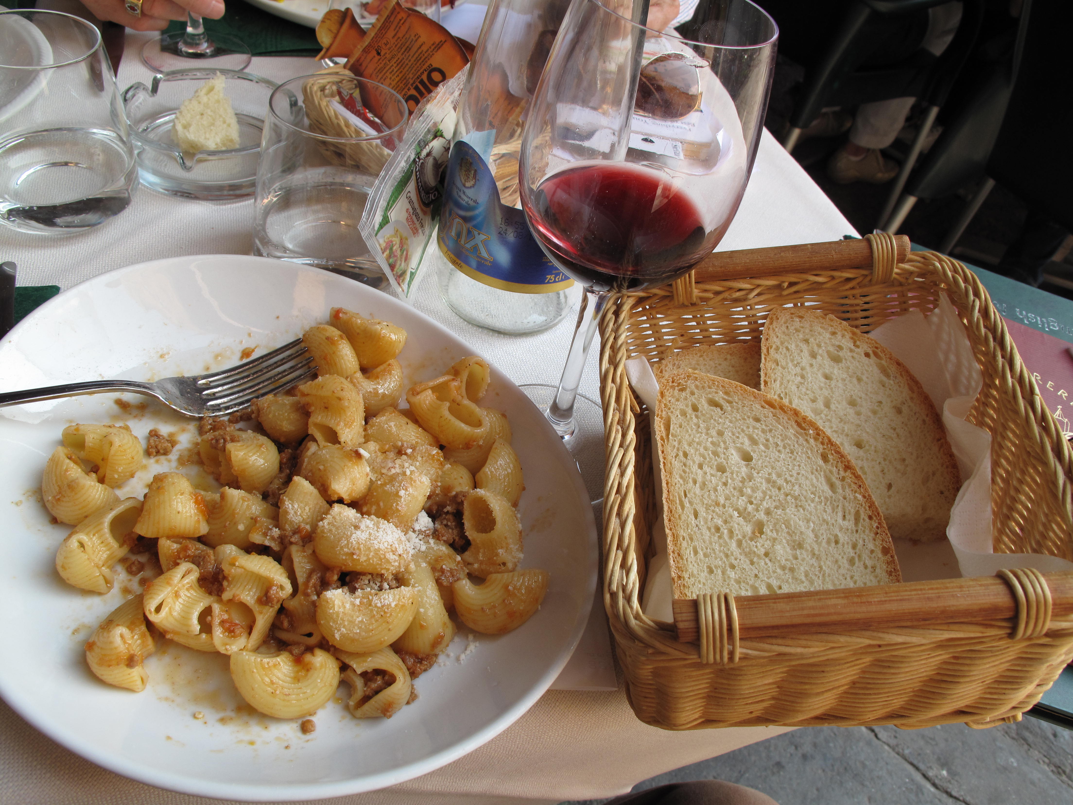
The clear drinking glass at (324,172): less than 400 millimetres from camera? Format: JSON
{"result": false}
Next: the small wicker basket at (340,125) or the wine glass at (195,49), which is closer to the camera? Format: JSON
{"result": "small wicker basket"}
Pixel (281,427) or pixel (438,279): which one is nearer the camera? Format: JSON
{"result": "pixel (281,427)"}
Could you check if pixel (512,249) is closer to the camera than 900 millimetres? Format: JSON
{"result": true}
